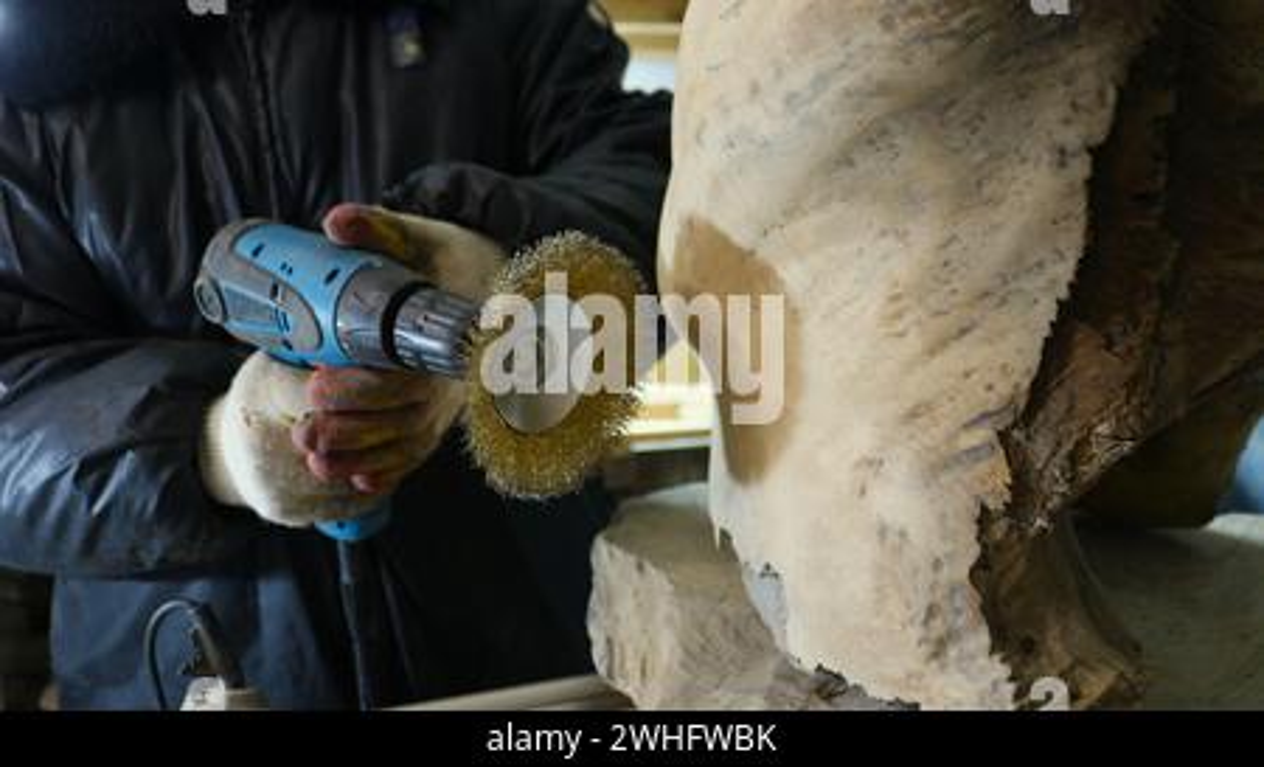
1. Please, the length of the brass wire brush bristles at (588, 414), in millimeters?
~128 mm
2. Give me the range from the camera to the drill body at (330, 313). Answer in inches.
~32.8 in
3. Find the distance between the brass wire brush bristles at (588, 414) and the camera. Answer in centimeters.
~83.5 cm
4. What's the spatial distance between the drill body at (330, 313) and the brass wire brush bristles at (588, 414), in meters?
~0.134 m
